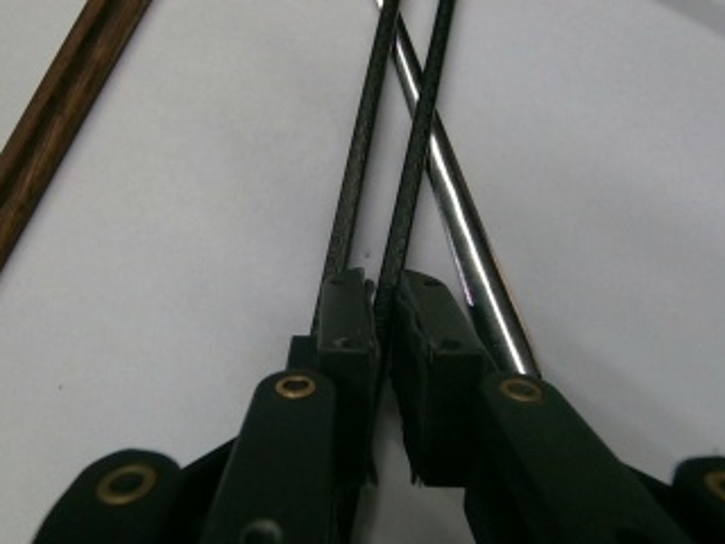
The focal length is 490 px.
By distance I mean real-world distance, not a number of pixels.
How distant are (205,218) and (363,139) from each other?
0.044 metres

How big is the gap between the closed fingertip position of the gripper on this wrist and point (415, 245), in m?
0.017

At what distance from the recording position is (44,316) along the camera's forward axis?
0.113m

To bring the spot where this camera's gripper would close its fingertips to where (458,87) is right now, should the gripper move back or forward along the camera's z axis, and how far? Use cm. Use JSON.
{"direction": "forward", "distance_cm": 1.8}

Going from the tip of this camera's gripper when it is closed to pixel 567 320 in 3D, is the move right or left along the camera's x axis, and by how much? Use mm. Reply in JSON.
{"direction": "right", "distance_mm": 44}

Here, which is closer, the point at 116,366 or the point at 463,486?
the point at 463,486

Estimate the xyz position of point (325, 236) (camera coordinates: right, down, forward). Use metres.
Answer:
(-0.009, -0.008, 0.118)

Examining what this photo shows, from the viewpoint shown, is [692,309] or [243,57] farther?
[243,57]

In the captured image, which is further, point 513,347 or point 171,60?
point 171,60

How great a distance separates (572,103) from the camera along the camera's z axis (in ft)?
0.424

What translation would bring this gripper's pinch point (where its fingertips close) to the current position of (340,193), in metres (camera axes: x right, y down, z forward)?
(-0.007, -0.026, 0.008)

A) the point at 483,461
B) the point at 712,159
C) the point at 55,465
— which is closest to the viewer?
the point at 483,461

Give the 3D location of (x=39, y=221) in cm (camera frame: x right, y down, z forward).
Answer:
(-8.3, -1.3, 12.0)

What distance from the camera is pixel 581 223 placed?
0.119 metres

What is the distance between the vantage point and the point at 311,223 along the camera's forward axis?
119 mm

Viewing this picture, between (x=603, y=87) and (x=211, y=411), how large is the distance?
0.412ft

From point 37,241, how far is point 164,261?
0.035 m

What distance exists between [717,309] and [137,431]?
12.9 cm

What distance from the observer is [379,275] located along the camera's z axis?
0.348 ft

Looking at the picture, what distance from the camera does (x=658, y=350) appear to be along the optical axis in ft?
0.358

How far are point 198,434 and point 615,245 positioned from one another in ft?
0.337

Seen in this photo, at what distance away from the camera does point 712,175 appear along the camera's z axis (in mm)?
122

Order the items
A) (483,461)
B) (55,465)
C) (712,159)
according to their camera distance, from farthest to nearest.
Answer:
(712,159) → (55,465) → (483,461)

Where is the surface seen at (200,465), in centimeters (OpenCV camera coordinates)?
(-2.0, 2.4, 6.0)

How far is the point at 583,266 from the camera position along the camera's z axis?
11.5cm

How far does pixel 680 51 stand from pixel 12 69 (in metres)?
0.184

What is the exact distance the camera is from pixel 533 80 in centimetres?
13.1
